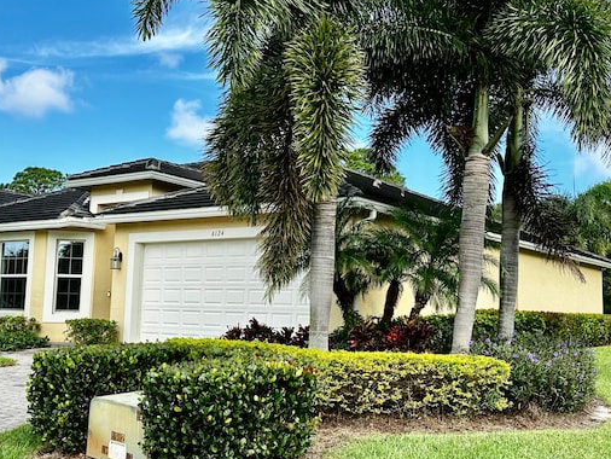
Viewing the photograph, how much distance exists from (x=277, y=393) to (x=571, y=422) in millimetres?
4327

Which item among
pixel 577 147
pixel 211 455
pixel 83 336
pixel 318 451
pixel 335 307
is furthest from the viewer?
pixel 83 336

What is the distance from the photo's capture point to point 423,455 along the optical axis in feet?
18.7

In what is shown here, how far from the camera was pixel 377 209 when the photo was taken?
1131 cm

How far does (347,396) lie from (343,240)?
3445mm

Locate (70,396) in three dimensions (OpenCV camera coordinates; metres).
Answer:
(-2.23, 1.59, 6.00)

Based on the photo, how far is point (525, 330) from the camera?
16.2m

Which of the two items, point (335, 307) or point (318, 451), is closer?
point (318, 451)

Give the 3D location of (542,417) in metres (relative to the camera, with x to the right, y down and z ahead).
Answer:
(2.93, 2.32, 7.83)

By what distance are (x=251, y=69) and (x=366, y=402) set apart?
158 inches

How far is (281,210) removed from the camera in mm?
8067

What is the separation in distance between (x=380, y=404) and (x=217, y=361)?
7.68ft

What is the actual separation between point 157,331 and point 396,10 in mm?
9088

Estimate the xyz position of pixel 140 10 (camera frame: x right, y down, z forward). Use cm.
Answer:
(-239, -318, 910)

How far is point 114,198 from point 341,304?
28.6ft

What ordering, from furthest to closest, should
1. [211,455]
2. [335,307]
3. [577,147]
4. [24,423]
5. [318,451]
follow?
[335,307]
[577,147]
[24,423]
[318,451]
[211,455]

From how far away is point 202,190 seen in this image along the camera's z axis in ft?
49.1

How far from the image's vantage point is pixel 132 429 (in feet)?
17.9

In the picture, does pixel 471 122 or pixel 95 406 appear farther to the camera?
pixel 471 122

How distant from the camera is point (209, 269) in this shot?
13634 mm

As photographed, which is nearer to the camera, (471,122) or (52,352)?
(52,352)

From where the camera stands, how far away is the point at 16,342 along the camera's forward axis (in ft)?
49.1

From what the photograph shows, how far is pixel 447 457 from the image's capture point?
567 cm
